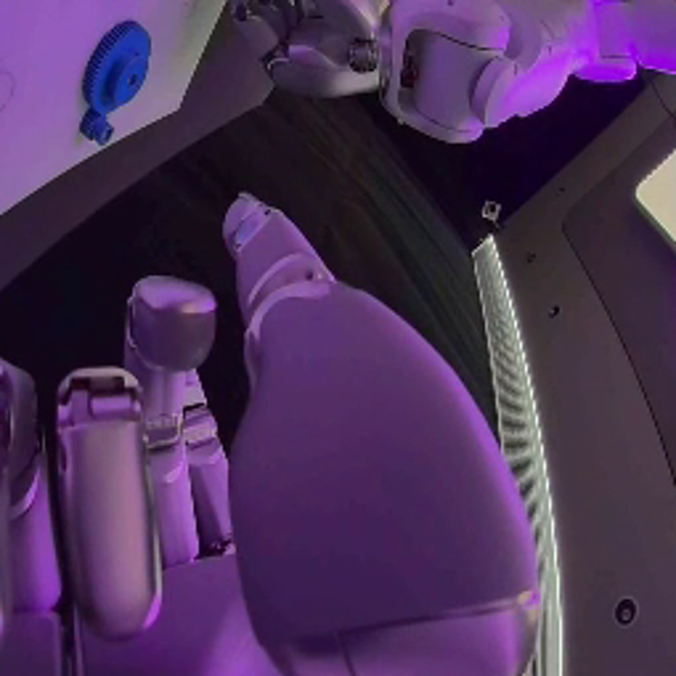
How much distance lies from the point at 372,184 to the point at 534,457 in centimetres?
127.4

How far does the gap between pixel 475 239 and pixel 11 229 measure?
9.148 ft

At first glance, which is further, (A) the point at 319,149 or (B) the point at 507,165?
(B) the point at 507,165

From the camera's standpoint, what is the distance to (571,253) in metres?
1.923

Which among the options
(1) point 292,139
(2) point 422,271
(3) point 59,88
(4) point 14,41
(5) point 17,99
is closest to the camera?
(4) point 14,41

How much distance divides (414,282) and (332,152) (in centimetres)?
60.9

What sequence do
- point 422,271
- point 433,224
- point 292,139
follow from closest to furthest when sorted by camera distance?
point 292,139 → point 422,271 → point 433,224

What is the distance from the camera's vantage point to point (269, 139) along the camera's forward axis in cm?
116.2

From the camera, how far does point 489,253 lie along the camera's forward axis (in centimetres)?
253.6

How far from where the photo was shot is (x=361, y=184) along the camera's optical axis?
5.484 ft

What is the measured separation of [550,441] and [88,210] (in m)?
1.726

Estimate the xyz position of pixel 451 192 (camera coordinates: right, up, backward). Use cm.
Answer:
(84.6, 83.0, -248.6)

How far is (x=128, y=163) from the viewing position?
1.102 feet

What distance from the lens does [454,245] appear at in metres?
2.431

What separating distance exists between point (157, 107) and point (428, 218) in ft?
6.944

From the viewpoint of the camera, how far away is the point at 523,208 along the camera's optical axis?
2.511 metres

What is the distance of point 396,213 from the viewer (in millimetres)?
1851

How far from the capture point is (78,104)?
18.6 cm

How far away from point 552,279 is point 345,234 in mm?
1372

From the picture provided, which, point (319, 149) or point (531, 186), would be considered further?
point (531, 186)

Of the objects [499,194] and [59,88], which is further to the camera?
[499,194]

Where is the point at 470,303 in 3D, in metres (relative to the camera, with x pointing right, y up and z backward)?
(0.833, 0.170, -2.192)

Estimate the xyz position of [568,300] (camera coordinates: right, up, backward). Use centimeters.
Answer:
(126.4, 15.9, -177.1)
